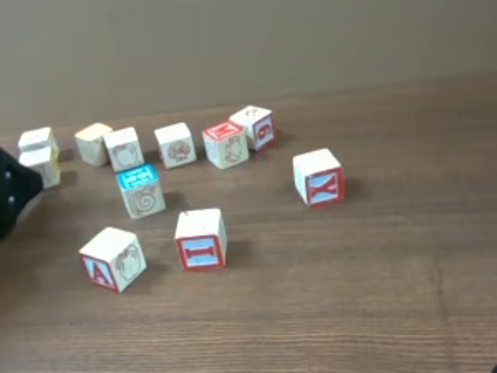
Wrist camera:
Question: How wide is the cat cube located at 318,169, so I know how far to open the claw (centimetres)? A rough figure will do.
Answer: 4

Question: Estimate depth: the cat cube located at 318,169. (Unit: centimetres) A rough figure will do.
Answer: 40

